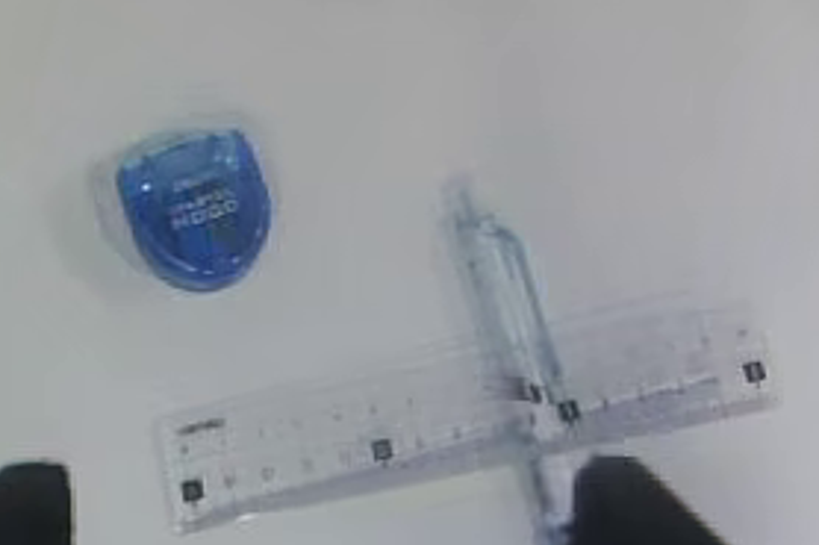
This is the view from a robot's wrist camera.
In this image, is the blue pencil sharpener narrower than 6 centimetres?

Yes.

